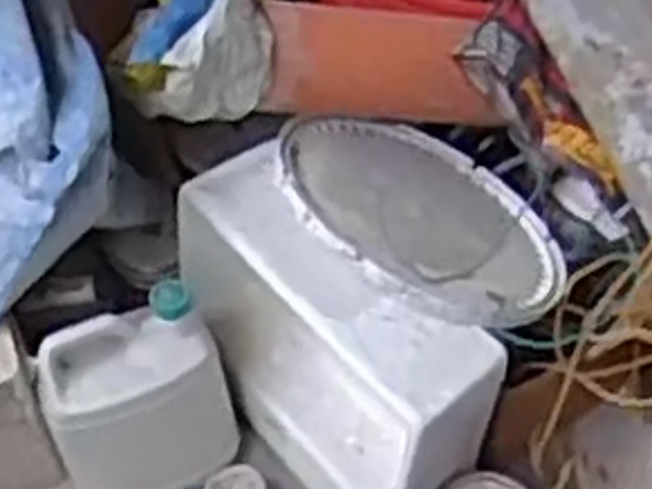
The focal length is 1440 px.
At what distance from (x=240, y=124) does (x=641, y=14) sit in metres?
0.412

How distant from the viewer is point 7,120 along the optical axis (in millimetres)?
1182

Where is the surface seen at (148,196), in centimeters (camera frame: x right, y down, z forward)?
(-18.1, -4.9, 146.4)

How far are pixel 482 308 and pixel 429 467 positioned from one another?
0.557 feet

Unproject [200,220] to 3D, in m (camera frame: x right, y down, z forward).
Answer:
(-0.123, -0.023, 1.410)

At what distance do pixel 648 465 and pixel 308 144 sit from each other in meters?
0.472

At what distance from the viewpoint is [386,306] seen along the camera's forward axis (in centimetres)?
129.7

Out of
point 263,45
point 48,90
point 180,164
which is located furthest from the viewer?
point 180,164

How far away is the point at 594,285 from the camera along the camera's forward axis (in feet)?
4.655

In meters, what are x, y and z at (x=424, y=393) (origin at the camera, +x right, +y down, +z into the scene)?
(0.087, 0.132, 1.277)

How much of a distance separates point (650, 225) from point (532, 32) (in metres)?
0.227

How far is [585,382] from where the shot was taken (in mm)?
1427

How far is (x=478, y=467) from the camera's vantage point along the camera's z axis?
1410mm

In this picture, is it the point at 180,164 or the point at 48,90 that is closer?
the point at 48,90

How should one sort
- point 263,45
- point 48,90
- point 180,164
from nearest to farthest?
point 48,90 → point 263,45 → point 180,164

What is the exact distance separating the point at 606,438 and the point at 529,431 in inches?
5.83

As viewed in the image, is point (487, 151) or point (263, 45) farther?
point (487, 151)

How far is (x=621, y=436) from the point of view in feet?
5.002

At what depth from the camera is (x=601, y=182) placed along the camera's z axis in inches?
57.07

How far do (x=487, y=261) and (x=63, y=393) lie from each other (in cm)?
42.1

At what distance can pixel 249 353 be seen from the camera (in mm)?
1483

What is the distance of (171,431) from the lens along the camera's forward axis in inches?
55.73
